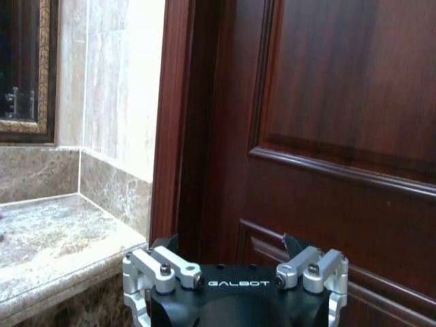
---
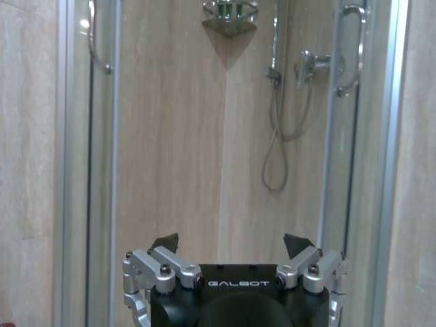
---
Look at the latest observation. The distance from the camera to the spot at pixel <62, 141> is 80.3 cm.
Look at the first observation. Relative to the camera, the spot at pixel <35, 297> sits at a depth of 37.2 cm.
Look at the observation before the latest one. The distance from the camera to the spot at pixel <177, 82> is 49.5 cm.
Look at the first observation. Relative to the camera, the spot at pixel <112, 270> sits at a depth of 49.1 cm.
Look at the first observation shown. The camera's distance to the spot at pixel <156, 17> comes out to 55.5 cm.
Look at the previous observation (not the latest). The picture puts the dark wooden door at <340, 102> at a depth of 41.8 cm.
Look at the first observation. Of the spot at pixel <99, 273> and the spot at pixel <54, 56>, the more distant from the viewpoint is the spot at pixel <54, 56>.
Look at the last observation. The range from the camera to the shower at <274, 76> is 106.6 cm.
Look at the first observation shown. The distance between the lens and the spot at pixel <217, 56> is 55.8 cm.
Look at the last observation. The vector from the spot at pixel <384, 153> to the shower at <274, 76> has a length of 51.7 cm.
